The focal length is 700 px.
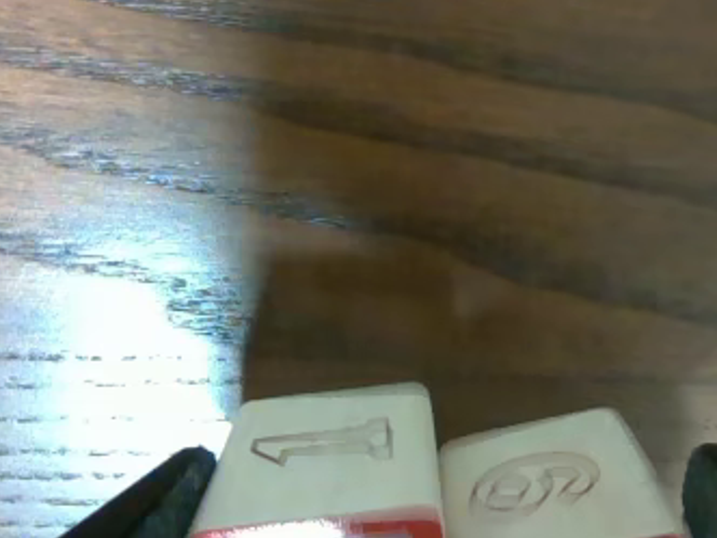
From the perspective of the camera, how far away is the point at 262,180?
0.327 feet

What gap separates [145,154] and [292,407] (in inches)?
1.61

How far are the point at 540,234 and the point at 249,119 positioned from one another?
4.4 cm

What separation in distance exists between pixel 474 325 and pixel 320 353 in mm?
23

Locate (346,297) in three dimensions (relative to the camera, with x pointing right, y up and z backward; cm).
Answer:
(-0.1, -0.4, -10.5)

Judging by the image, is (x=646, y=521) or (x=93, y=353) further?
(x=93, y=353)

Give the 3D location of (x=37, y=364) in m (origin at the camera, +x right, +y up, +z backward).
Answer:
(-0.047, -0.014, -0.110)

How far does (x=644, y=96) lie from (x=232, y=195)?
0.195ft

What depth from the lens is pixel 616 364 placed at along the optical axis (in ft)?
0.348

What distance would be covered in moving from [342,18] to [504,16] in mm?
22

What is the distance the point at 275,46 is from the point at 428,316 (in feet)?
0.144

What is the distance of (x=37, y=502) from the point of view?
0.385ft

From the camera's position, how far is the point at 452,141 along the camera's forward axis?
0.318 ft

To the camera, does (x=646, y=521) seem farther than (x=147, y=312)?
No

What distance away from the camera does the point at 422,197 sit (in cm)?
10.0

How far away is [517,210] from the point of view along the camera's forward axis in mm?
99

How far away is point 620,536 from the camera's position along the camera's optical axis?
0.265ft

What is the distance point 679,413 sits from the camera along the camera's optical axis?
0.356 feet

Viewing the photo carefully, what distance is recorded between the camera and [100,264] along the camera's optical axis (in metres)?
0.105

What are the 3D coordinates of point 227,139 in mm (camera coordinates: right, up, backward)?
(-18, 18, -98)
